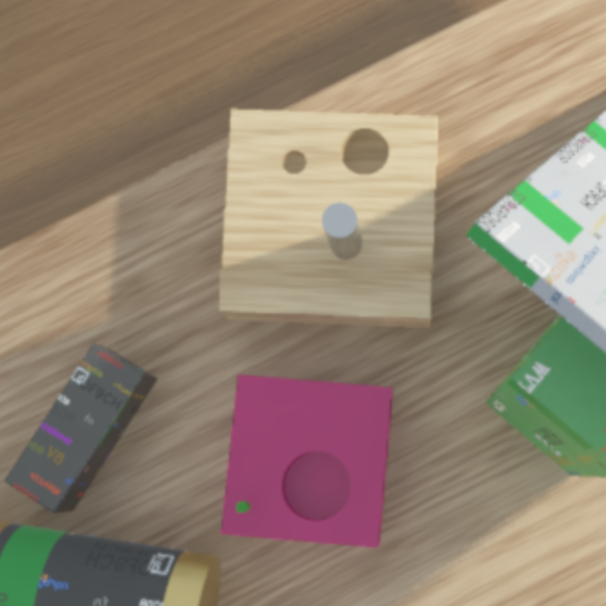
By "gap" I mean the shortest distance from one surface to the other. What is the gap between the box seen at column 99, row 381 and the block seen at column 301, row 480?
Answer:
approx. 4.4 cm
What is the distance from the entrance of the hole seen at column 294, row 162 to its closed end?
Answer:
approx. 0.7 cm
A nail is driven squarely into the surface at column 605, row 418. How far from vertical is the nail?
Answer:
approx. 0 deg
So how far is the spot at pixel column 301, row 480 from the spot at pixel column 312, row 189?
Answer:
approx. 13.9 cm
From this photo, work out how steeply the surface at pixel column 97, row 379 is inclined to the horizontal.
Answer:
approx. 0 deg
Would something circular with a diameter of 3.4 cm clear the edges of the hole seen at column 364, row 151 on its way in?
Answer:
nope
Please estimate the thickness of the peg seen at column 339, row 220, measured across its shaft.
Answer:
approx. 1.5 cm
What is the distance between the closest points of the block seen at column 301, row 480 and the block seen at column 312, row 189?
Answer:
approx. 3.0 cm
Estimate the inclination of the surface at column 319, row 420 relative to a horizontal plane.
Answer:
approx. 0 deg
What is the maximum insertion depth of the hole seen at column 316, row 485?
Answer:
approx. 1.1 cm
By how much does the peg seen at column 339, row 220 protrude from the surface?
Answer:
approx. 4.7 cm
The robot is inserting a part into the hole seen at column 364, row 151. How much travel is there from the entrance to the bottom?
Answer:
approx. 1.9 cm
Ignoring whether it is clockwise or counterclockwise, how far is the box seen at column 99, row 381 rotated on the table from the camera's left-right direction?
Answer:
approx. 58 deg
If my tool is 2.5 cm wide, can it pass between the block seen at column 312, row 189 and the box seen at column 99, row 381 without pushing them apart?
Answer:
yep
